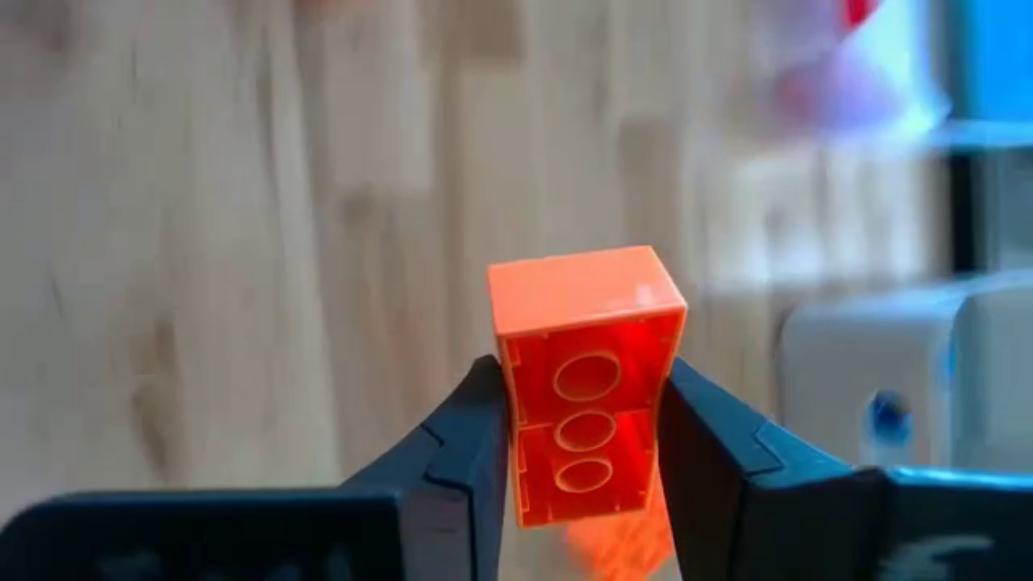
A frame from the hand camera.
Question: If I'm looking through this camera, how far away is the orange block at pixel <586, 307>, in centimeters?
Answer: Maybe 8.2 cm.

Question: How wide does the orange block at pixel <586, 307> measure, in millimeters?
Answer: About 27 mm across.

